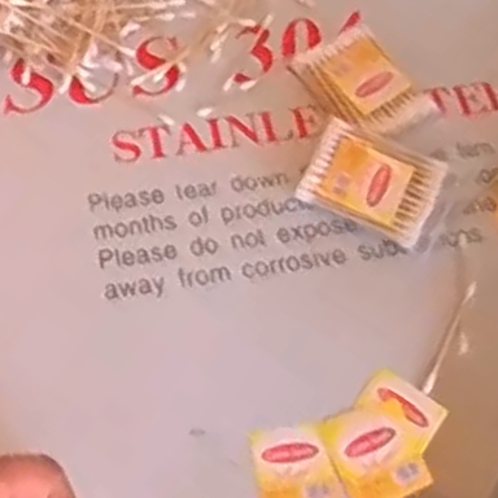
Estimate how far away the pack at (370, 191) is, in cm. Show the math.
Endpoints: (313, 154), (434, 209)
True size ≈ 7.9 cm
Apparent size = √((434 - 313)² + (209 - 154)²) = 133 px
Focal length ≈ 920 px
Depth = focal length · true size / apparent size = 920 · 7.9 / 133 = 54.6 cm
